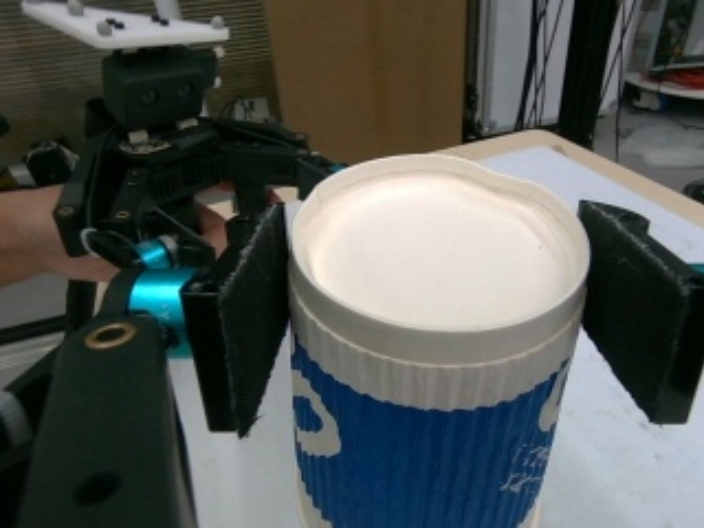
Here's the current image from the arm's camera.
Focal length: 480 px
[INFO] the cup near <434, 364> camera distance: 7.4 cm
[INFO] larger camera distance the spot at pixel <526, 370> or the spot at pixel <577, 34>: the spot at pixel <577, 34>
